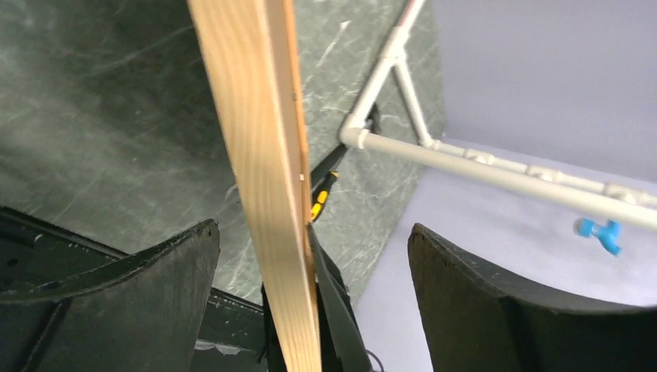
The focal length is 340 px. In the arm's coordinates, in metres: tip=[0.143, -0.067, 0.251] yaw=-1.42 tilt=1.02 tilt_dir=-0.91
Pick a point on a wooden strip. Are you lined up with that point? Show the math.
Wooden strip: at (245, 27)
Going straight down, the gripper lands at: (82, 131)
Gap right in the picture ≈ -0.021 m (measured in the arm's xy plane; from this camera angle, the point appears right of the landing spot)
Gap up in the picture ≈ 0.080 m
Picture right, in the arm's axes = (cos(yaw), sin(yaw)) = (cos(-1.42), sin(-1.42)) = (0.150, -0.989)
Picture up, in the arm's axes = (-sin(yaw), cos(yaw)) = (0.989, 0.150)
Move = gap right · picture right + gap up · picture up = -0.021 · (0.150, -0.989) + 0.080 · (0.989, 0.150) = (0.076, 0.033) m
Goal = tip + move = (0.143, -0.067) + (0.076, 0.033) = (0.219, -0.034) m
Distance to move = √(0.076² + 0.033²) = 0.083 m
Lined up (within 0.02 m)? 0.083 ≥ 0.02, so no
